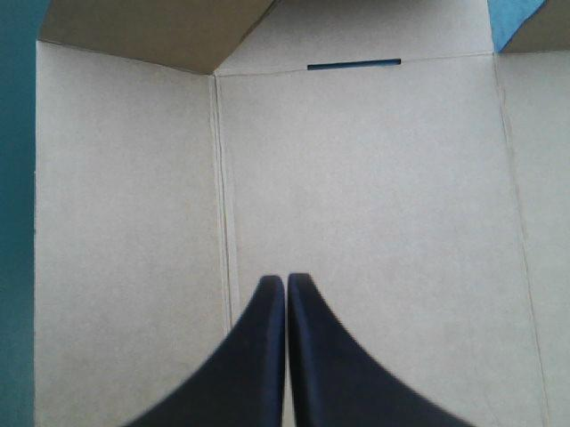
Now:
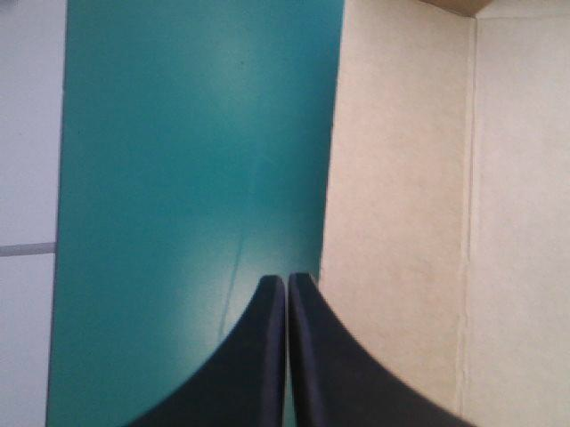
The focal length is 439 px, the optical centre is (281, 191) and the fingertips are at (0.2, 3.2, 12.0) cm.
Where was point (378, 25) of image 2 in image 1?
[89, 82]
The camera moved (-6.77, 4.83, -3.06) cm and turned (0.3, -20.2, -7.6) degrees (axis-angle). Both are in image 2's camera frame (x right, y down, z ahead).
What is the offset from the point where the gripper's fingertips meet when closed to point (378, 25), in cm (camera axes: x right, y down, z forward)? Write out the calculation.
Match in image 1: (89, 82)
Lens distortion: small
Without the rotation = (89, 82) rotated by (-0.3, 20.2, 7.6) degrees = (269, 80)
Shift in x = 269 − 378 = -109 px
Pixels from centre = 269 − 281 = -12 px
Depth = (focal length × move right − pixels from centre × move ahead) ÷ shift = (439 × (-6.77) − (-12) × (-3.06)) ÷ (-109) = (-2972.03 − 36.72) ÷ (-109) = -3008.75 ÷ (-109) = 27.6 cm
Right of the camera = (x − centre x) × depth ÷ focal length = (378 − 281) × 27.6 ÷ 439 = 6.1 cm
Down from the camera = (y − centre y) × depth ÷ focal length = (25 − 191) × 27.6 ÷ 439 = -10.4 cm
Offset = (right, down, depth) − fingertips = (6.1, -10.4, 27.6) − (0.2, 3.2, 12.0) = (5.9, -13.6, 15.6) cm
If I closed now, would that point be between the fingertips? no
